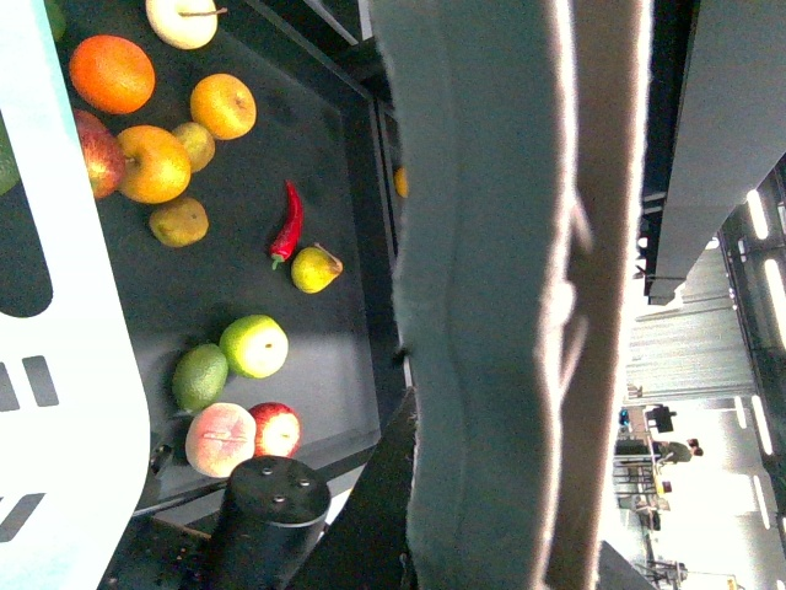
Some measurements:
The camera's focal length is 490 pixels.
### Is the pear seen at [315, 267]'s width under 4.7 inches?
yes

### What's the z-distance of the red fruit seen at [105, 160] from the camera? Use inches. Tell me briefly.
Its depth is about 17.3 inches.

